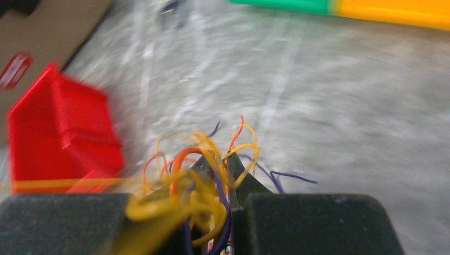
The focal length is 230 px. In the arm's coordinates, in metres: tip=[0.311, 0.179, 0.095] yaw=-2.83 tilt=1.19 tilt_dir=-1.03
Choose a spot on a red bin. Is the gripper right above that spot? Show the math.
Red bin: pixel (65, 143)
Spot straight below the gripper: (266, 166)
Gap right in the picture ≈ -0.202 m
Gap up in the picture ≈ 0.025 m
Picture right, in the arm's axes = (cos(yaw), sin(yaw)) = (cos(-2.83), sin(-2.83)) = (-0.952, -0.307)
Picture up, in the arm's axes = (-sin(yaw), cos(yaw)) = (0.307, -0.952)
Move = gap right × picture right + gap up × picture up = -0.202 × (-0.952, -0.307) + 0.025 × (0.307, -0.952) = (0.200, 0.038) m
Goal = tip + move = (0.311, 0.179) + (0.200, 0.038) = (0.511, 0.217) m
Distance to move = √(0.200² + 0.038²) = 0.204 m
Lined up (within 0.02 m)? 0.204 ≥ 0.02, so no
